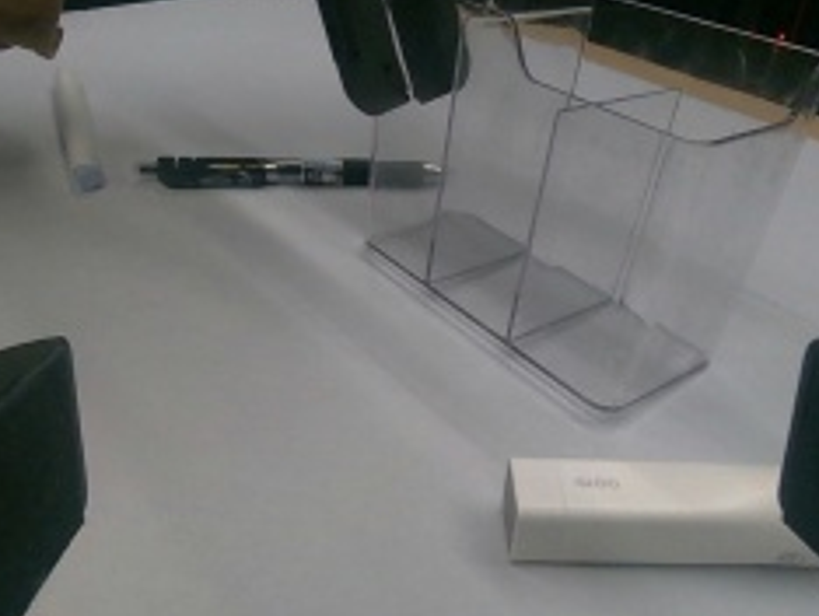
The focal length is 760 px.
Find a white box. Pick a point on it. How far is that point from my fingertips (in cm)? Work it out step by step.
Where the fingertips would meet: at (410, 362), depth ~ 11.2 cm
White box: at (638, 512), depth ~ 17.8 cm
Ahead = object depth - fingertip depth = 17.8 - 11.2 = 6.6 cm
Right of the fingertips ~ 5.9 cm
Down from the fingertips ~ 3.9 cm
Straight-line distance = sqrt(ahead**2 + right**2 + down**2) = sqrt(6.6**2 + 5.9**2 + 3.9**2) = 9.7 cm
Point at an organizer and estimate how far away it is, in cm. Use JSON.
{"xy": [589, 194], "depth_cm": 20.0}
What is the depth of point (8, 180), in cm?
35.1
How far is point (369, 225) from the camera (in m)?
0.298
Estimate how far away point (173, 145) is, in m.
0.387
